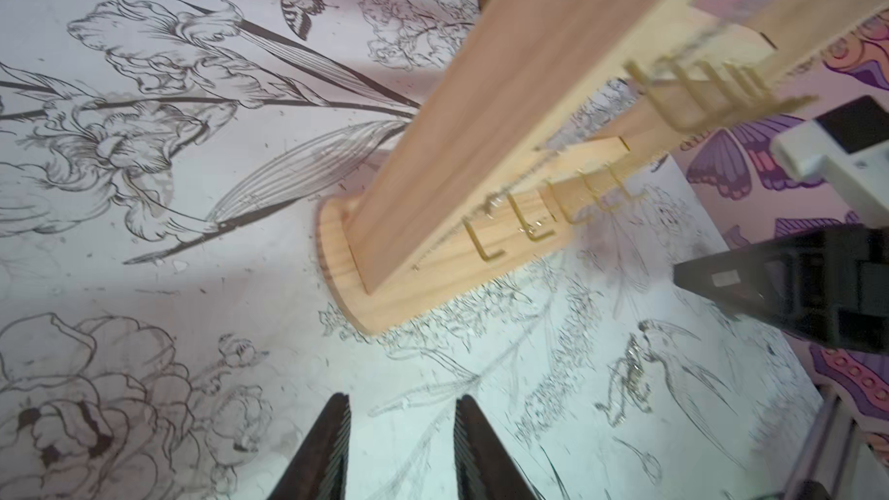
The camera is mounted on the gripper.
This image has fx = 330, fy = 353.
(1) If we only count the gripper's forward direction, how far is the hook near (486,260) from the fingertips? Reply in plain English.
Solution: 15.0 cm ahead.
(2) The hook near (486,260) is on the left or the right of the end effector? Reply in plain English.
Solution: Right.
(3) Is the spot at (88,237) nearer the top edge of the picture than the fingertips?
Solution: Yes.
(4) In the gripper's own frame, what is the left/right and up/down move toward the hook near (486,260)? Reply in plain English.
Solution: You'd move 6.2 cm right and 4.6 cm down.
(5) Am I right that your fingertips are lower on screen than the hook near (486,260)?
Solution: Yes.
